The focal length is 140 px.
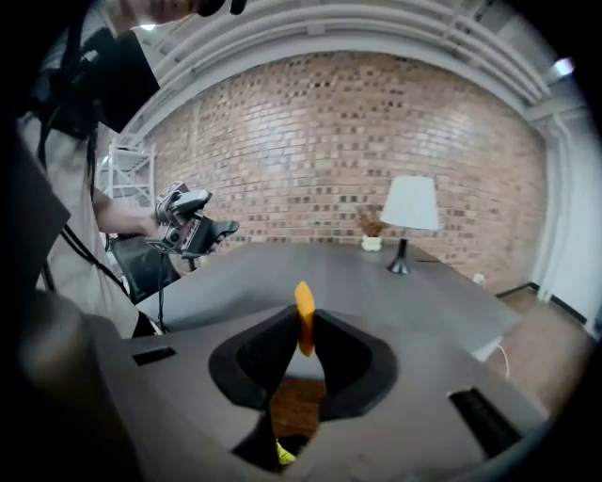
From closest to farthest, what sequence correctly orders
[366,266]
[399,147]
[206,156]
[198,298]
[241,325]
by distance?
[241,325], [198,298], [366,266], [399,147], [206,156]

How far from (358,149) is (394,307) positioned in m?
0.959

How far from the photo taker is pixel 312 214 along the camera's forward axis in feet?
3.352

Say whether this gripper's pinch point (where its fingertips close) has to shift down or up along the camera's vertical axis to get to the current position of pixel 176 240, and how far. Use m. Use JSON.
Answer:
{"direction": "up", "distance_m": 0.051}

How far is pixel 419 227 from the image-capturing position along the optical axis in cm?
38.1

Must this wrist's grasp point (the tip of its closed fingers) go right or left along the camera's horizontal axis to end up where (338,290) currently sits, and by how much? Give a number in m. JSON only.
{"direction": "right", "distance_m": 0.123}

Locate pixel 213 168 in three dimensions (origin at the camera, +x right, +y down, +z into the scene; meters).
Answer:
(-0.810, -0.652, 1.093)

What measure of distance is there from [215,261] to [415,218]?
0.885 meters

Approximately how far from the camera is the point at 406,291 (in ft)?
1.250

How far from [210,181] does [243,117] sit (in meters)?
0.640

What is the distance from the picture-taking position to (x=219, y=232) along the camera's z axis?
277mm

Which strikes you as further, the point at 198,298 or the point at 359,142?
the point at 359,142

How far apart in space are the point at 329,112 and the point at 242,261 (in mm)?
1134

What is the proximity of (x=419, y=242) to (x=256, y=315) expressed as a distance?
1175 mm

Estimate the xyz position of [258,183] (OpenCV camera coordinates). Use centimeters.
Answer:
(-34.1, -44.2, 104.6)

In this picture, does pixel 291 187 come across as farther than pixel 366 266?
Yes

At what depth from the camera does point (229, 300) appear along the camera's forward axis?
0.379 meters

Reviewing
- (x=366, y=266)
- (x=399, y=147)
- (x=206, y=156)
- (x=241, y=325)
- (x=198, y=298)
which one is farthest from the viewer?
(x=206, y=156)

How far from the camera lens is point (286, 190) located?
3.337 ft

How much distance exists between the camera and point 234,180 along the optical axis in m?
1.080

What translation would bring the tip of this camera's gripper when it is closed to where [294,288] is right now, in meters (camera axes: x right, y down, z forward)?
(-0.015, 0.109, 0.343)

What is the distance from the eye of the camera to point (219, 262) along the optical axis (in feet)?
2.177

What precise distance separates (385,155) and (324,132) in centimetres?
44.7

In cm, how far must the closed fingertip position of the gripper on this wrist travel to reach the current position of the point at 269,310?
29.0

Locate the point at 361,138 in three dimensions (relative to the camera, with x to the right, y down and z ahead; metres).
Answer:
(0.411, -0.688, 0.809)

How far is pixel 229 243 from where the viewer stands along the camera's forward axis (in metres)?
1.245
